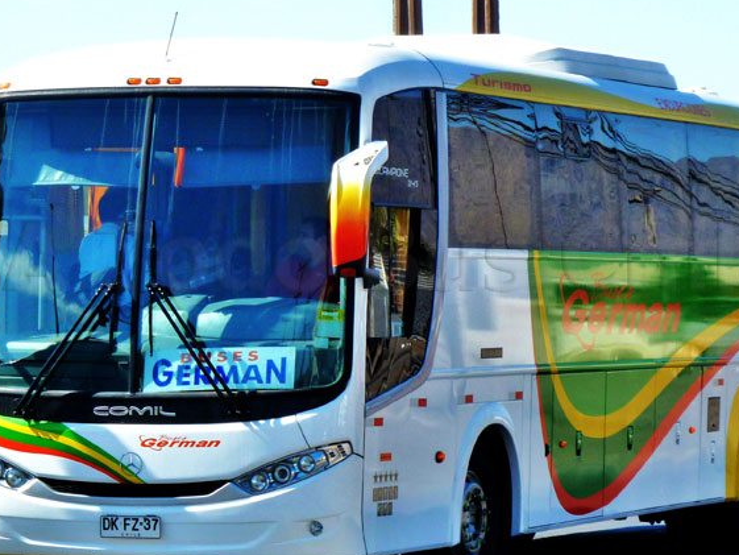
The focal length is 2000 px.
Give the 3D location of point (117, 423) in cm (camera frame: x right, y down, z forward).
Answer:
(-137, 80, 1091)

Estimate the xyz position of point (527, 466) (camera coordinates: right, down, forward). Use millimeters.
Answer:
(1022, 1218, 12947)

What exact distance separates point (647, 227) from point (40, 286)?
527cm

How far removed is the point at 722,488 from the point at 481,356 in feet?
14.4

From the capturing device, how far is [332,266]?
10917 mm

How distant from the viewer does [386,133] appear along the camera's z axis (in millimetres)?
11419

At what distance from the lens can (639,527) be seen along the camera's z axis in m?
19.3

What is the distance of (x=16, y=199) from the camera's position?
37.4ft

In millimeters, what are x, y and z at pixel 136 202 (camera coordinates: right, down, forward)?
(-1291, -416, 11085)

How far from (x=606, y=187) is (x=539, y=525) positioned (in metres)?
2.57

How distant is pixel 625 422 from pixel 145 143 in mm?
4828

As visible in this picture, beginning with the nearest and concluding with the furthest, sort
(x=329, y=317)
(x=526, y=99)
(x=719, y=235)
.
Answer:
(x=329, y=317) < (x=526, y=99) < (x=719, y=235)

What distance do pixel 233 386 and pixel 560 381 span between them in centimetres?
339

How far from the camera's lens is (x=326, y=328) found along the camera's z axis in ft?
35.7

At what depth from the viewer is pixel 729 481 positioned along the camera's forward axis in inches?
639

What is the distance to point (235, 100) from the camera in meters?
11.2

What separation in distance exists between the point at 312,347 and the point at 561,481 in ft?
10.6

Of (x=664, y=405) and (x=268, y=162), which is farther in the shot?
(x=664, y=405)

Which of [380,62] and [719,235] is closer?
[380,62]

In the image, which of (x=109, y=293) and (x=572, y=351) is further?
(x=572, y=351)

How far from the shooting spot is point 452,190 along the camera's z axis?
39.8 ft

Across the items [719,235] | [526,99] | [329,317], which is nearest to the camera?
[329,317]

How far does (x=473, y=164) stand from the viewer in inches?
490
